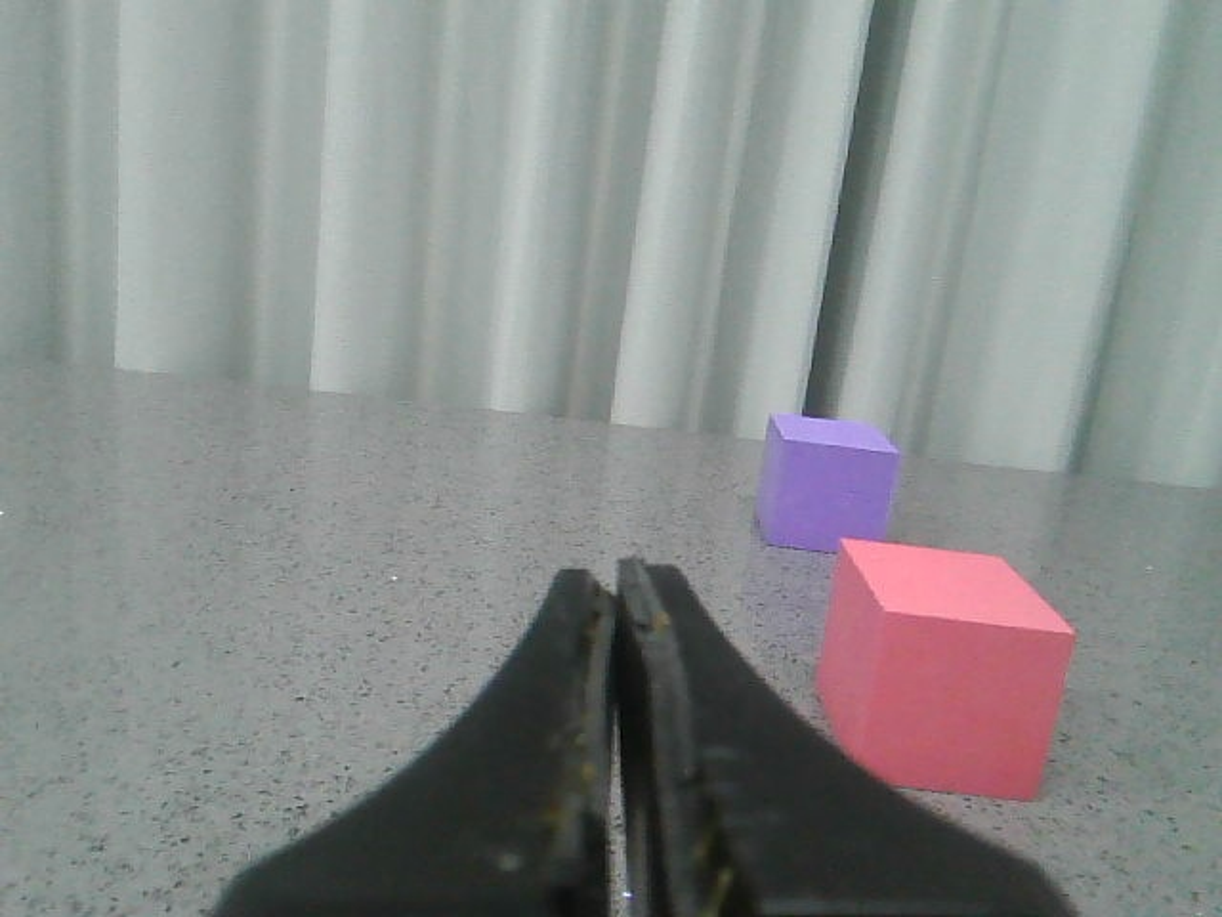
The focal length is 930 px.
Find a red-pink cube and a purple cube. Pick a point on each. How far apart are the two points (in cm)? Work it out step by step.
Red-pink cube: pixel (944, 663), depth ≈ 29.5 cm
Purple cube: pixel (829, 476), depth ≈ 49.3 cm
Gap in the image plane ≈ 4.7 cm
Depth gap = 49.3 - 29.5 = 19.8 cm
Distance = √(gap in the image plane² + depth gap²) = √(4.7² + 19.8²) = 20.4 cm
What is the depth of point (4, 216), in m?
0.70
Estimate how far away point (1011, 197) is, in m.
0.71
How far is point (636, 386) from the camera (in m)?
0.71
